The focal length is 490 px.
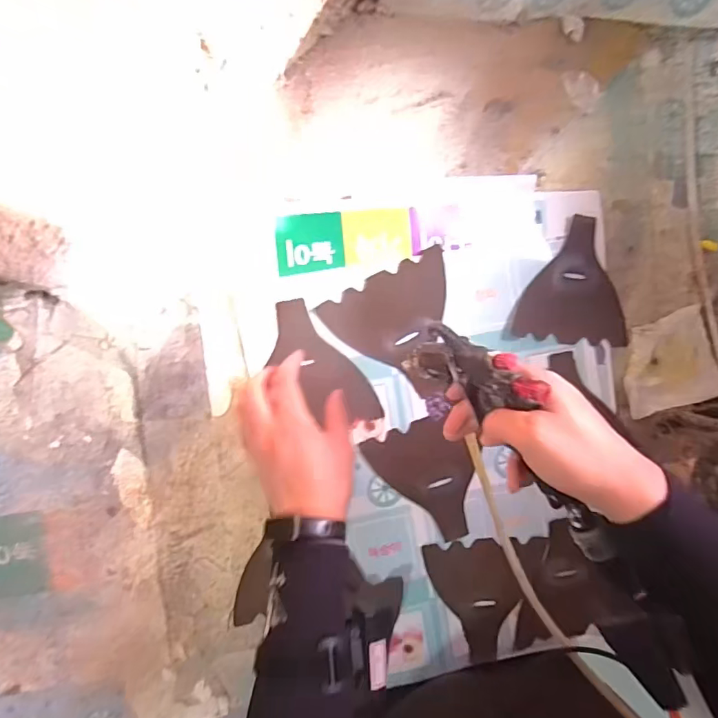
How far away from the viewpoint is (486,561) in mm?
548

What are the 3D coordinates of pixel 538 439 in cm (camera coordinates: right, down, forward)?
(11.6, 5.2, 31.4)

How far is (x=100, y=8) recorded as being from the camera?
0.279 meters

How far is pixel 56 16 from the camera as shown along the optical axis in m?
0.262

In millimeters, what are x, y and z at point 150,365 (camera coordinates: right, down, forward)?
(-209, 7, 487)

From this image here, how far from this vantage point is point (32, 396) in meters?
0.482

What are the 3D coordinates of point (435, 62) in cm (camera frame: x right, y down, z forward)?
(8.0, -30.9, 50.7)

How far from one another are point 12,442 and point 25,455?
1.7 centimetres

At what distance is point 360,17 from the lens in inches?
19.32

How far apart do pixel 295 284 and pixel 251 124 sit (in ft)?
0.513

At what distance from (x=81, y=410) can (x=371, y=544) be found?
33.3 cm

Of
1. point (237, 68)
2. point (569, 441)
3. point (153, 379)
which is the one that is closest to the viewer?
point (569, 441)

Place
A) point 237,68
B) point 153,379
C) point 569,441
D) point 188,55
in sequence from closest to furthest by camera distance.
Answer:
point 569,441 < point 188,55 < point 237,68 < point 153,379

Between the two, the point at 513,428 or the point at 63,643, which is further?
the point at 63,643

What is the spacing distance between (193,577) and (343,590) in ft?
0.520

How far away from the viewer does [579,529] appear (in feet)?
1.205

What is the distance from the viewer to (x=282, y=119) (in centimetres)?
48.4

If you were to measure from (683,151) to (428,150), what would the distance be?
0.287m

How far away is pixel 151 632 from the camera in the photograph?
0.511m

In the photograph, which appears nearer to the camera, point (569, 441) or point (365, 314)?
point (569, 441)

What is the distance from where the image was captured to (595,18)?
1.695 feet

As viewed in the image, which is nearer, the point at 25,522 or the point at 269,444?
the point at 269,444

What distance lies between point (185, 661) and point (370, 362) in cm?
37.4
